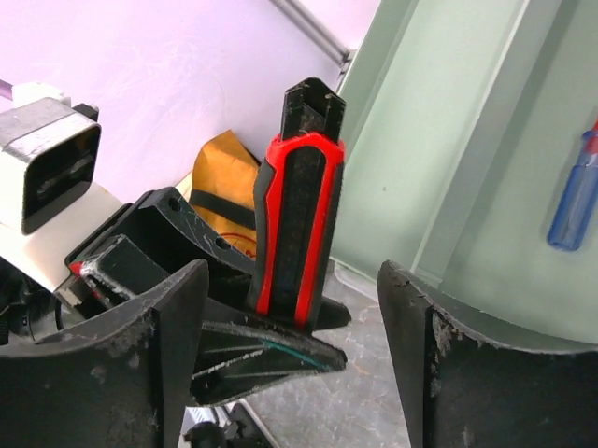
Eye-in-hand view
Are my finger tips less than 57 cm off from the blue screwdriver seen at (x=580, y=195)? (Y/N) Y
